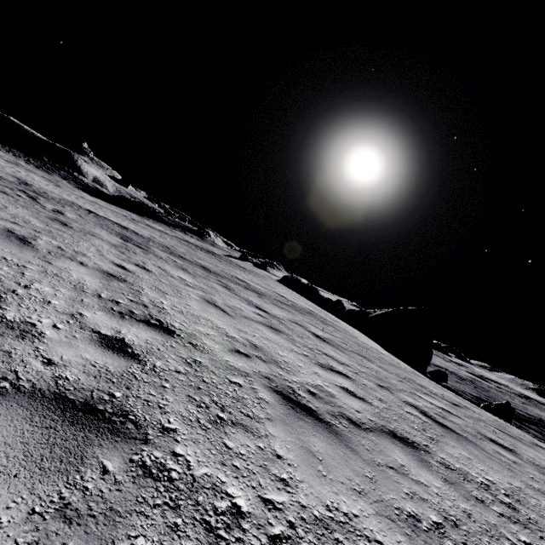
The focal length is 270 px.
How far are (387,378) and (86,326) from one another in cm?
760

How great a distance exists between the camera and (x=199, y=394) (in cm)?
281

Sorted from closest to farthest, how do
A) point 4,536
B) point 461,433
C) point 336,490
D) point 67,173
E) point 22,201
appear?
point 4,536 → point 336,490 → point 461,433 → point 22,201 → point 67,173

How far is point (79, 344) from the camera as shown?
107 inches

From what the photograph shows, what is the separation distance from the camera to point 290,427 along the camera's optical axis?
300 centimetres

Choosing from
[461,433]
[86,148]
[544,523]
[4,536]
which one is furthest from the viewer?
[86,148]

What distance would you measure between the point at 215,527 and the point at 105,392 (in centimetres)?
131

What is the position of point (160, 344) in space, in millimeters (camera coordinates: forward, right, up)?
(3521, -1447, -930)

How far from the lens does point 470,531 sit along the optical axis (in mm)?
2641

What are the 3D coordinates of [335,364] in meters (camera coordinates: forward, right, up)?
(6.81, 1.59, -2.29)

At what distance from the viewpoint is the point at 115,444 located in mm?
1798

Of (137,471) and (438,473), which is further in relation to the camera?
(438,473)

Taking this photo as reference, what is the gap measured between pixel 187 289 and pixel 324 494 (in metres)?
6.16

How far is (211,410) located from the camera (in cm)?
264

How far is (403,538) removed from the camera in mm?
2158

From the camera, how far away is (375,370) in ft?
27.2

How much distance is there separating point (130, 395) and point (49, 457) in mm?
798

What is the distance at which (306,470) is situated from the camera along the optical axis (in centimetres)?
243

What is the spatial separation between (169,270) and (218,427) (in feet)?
24.5

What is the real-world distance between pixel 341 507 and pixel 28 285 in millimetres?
4197

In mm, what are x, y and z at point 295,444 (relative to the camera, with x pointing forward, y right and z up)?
(2723, 225, -1723)

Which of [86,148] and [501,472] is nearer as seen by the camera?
[501,472]

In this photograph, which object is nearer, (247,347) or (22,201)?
(247,347)
